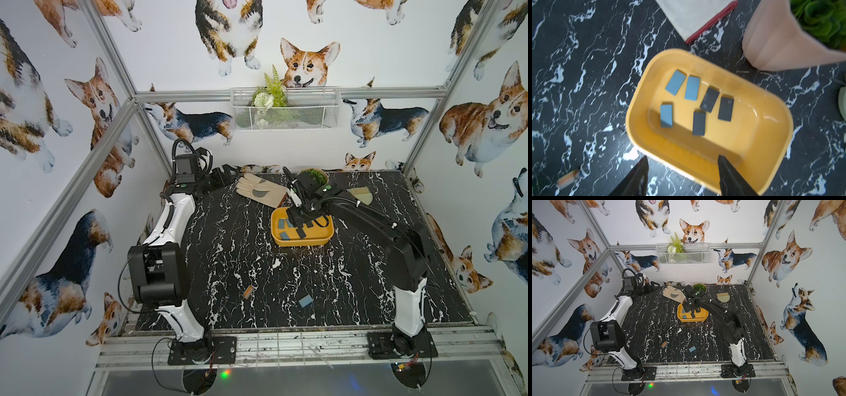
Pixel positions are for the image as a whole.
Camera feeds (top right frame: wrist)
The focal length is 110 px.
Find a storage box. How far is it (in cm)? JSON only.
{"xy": [752, 135], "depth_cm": 22.4}
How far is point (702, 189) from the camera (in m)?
0.235
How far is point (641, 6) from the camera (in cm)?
24.0
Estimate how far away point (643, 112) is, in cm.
21.6
